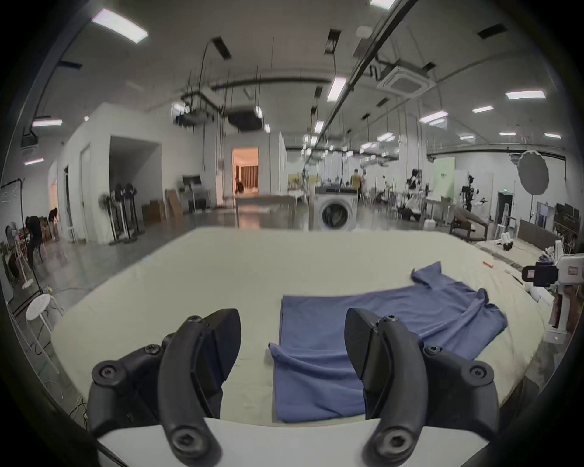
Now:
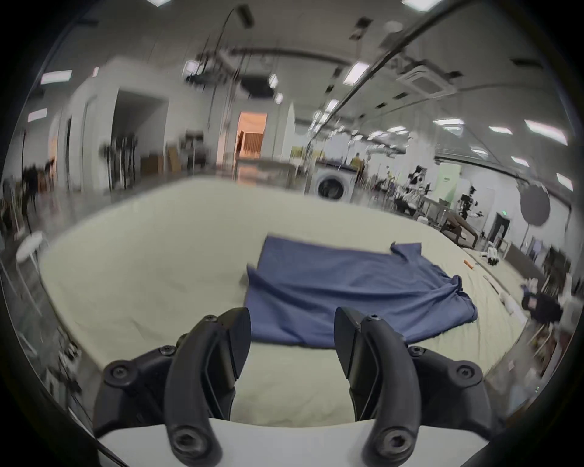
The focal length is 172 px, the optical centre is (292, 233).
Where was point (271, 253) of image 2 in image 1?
[290, 320]
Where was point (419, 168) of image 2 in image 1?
[415, 171]
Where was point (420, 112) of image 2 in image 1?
[405, 114]
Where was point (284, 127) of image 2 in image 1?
[277, 157]
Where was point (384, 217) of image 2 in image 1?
[396, 239]
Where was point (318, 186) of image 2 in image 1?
[321, 215]
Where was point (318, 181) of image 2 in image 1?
[321, 210]
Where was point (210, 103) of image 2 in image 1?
[201, 143]
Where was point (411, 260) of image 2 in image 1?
[434, 285]
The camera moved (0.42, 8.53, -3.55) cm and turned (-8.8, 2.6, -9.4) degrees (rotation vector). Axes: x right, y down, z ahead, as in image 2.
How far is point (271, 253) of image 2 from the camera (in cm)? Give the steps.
Match in image 1: (290, 320)
Lens distortion: too large to triangulate
Depth by eye ≈ 42.4 cm
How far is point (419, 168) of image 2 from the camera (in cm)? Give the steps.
Match in image 1: (415, 171)
Lens distortion: too large to triangulate
Depth by eye ≈ 401.6 cm
